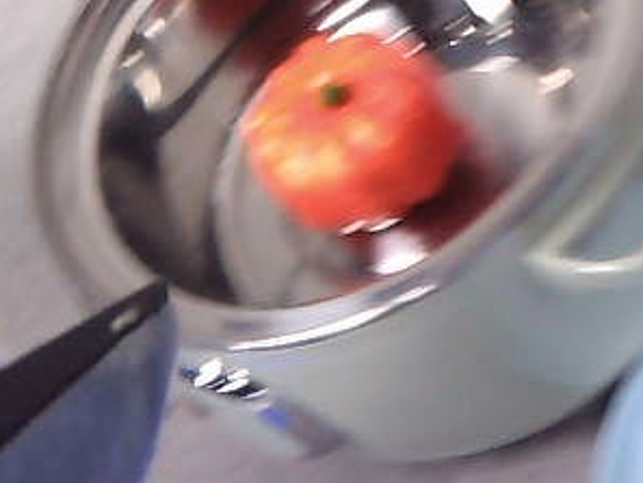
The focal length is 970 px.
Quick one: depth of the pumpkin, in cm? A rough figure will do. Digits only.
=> 35
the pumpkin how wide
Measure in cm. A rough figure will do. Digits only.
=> 8
